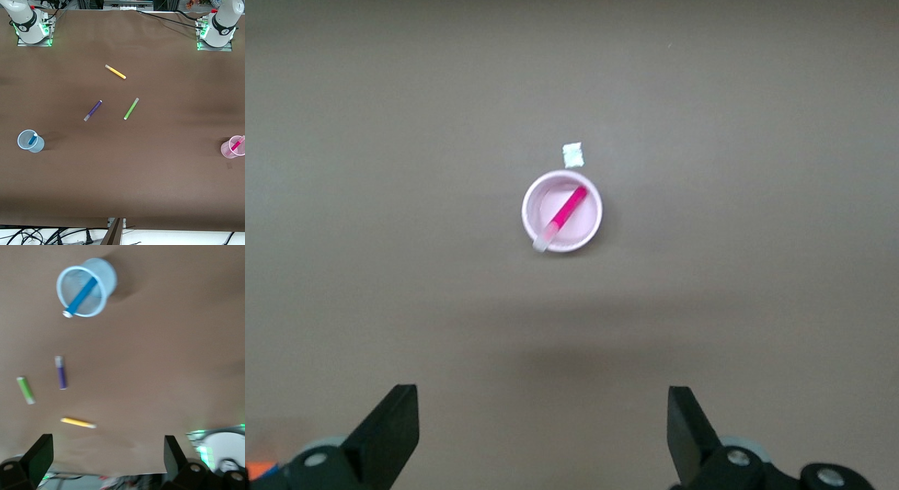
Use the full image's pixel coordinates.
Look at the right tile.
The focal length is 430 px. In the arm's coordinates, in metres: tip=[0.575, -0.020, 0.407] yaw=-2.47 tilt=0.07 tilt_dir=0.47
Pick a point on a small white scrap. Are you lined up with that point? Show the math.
Small white scrap: pixel (573, 153)
Where the gripper would land: (586, 258)
Error right in the image: about -0.014 m
Error up in the image: about 0.140 m
Image right, in the arm's axes = (cos(yaw), sin(yaw)) = (cos(-2.47), sin(-2.47)) = (-0.783, -0.622)
Image up, in the arm's axes = (-sin(yaw), cos(yaw)) = (0.622, -0.783)
Move = error right * image right + error up * image up = -0.014 * (-0.783, -0.622) + 0.140 * (0.622, -0.783) = (0.098, -0.101) m
New position = tip + move = (0.575, -0.020) + (0.098, -0.101) = (0.673, -0.121) m
Distance to move = sqrt(0.098^2 + (-0.101)^2) = 0.141 m
Lined up (within 0.02 m)? 0.141 >= 0.02, so no
